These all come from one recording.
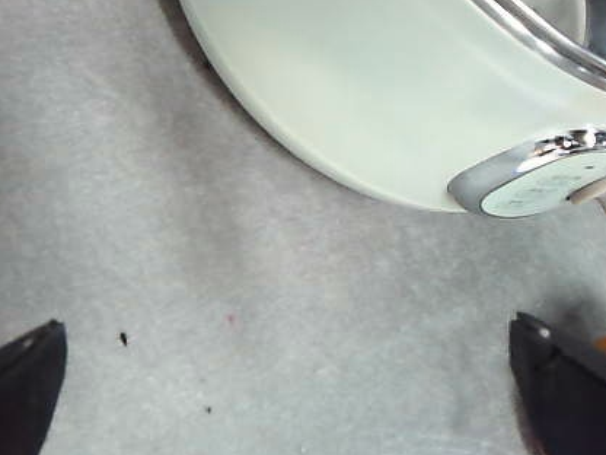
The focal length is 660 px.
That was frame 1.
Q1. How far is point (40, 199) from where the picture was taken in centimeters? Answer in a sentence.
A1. Along the camera's viewing axis, point (40, 199) is 25 centimetres out.

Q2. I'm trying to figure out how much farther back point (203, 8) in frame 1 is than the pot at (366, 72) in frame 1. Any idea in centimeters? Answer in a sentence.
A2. The extra depth of point (203, 8) in frame 1 over the pot at (366, 72) in frame 1 is 3 centimetres.

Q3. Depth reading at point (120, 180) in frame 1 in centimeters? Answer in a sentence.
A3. The distance from the camera to point (120, 180) in frame 1 comes out to 27 centimetres.

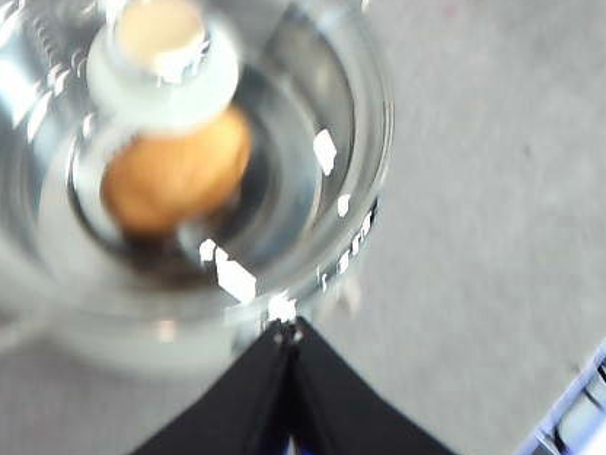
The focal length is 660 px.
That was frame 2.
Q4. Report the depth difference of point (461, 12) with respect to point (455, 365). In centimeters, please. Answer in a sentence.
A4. From the viewpoint, point (461, 12) is farther than point (455, 365) by approximately 9 centimetres.

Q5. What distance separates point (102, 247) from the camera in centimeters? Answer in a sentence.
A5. Seen from the camera, point (102, 247) lies at a depth of 43 centimetres.

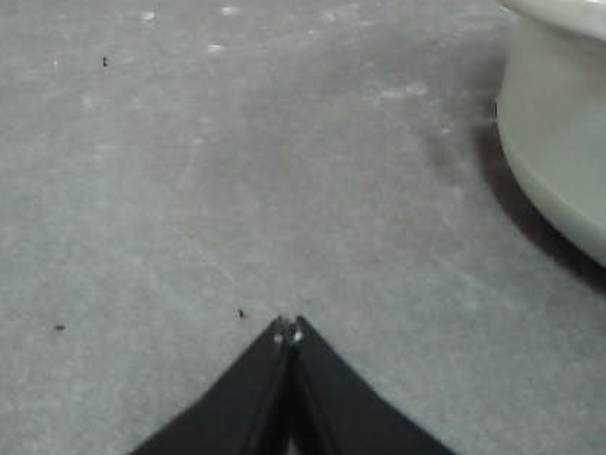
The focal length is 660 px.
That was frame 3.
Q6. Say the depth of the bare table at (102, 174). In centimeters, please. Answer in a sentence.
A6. The scene depth at the bare table at (102, 174) is 35 centimetres.

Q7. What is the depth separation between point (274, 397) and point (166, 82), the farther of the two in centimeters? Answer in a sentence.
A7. The front-to-back separation from point (274, 397) back to point (166, 82) is 33 centimetres.

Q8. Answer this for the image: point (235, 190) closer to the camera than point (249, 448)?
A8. no

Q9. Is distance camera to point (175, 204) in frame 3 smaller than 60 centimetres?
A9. yes

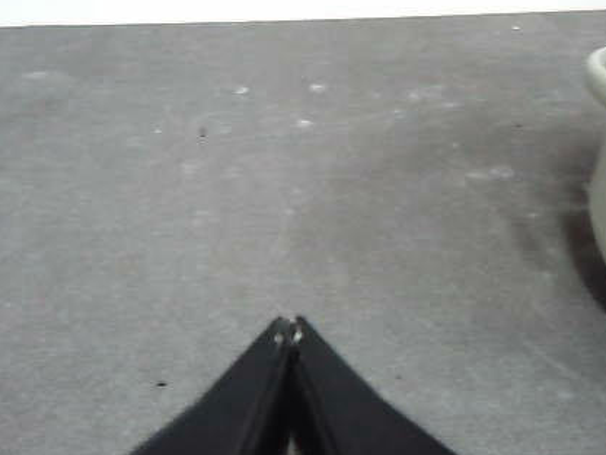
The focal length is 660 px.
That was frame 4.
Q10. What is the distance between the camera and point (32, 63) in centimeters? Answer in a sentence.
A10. From where the picture was taken, point (32, 63) is about 62 centimetres away.

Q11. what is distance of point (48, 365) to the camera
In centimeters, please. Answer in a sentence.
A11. The distance between the lens and point (48, 365) is 30 centimetres.

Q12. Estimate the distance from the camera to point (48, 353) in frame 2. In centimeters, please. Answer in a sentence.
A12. The scene depth at point (48, 353) in frame 2 is 43 centimetres.

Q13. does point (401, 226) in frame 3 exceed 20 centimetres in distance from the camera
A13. yes

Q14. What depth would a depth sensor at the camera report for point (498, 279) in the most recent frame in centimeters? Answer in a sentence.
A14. The camera sees point (498, 279) in the most recent frame at a depth of 35 centimetres.

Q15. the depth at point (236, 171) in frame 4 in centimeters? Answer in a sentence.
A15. Measured from the camera, point (236, 171) in frame 4 is 44 centimetres away.

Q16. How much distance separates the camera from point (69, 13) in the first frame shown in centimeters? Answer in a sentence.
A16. Point (69, 13) in the first frame shown sits 27 centimetres from the camera.

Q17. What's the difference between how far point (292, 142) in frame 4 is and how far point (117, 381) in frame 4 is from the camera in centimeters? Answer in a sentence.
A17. Point (292, 142) in frame 4 sits deeper in the scene than point (117, 381) in frame 4, by 19 centimetres.

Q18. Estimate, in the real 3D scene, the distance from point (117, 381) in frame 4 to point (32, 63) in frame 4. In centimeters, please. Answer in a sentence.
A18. Point (32, 63) in frame 4 lies at a distance from point (117, 381) in frame 4 of about 44 centimetres.

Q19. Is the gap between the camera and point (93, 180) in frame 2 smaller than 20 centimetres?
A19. no

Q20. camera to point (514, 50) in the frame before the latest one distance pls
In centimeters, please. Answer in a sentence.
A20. Point (514, 50) in the frame before the latest one is at a depth of 30 centimetres.

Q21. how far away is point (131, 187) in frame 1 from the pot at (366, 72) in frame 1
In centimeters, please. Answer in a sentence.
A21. Point (131, 187) in frame 1 lies at a distance from the pot at (366, 72) in frame 1 of about 11 centimetres.

